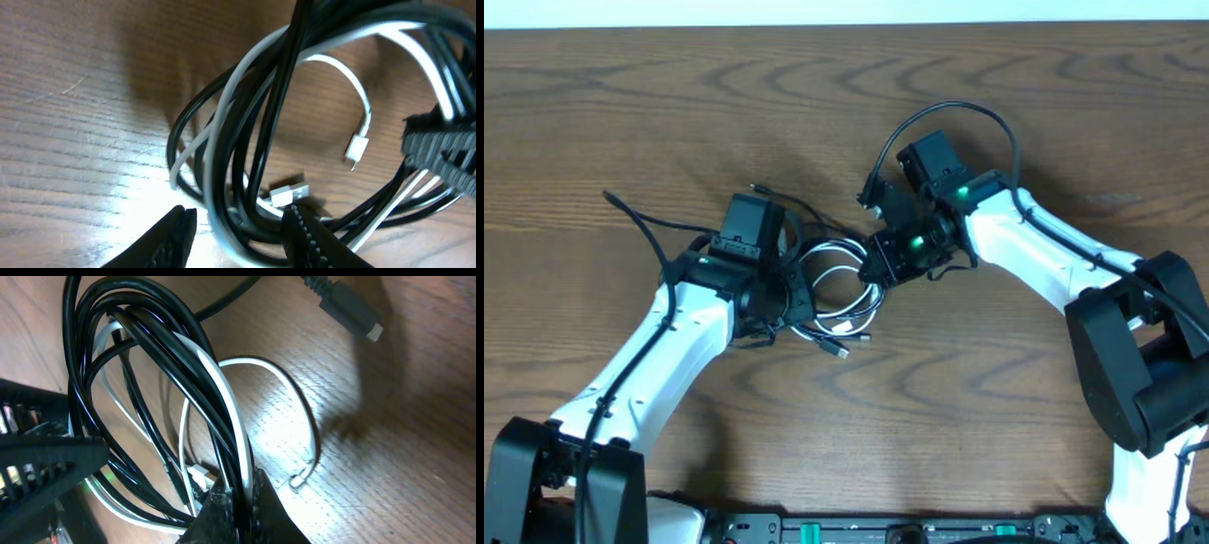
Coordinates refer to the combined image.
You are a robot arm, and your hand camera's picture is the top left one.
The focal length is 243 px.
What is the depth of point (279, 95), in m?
0.07
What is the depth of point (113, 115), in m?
0.12
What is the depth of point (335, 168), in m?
0.18
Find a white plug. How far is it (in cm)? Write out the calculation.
Pixel: (357, 149)
Endpoints: (350, 162), (361, 136)
Span in pixels = sqrt((361 - 350)^2 + (162 - 136)^2) = 28 px
Physical span: about 2.1 cm
Depth = focal length * physical span / span in pixels = 243 * 2.1 / 28 = 18.2 cm
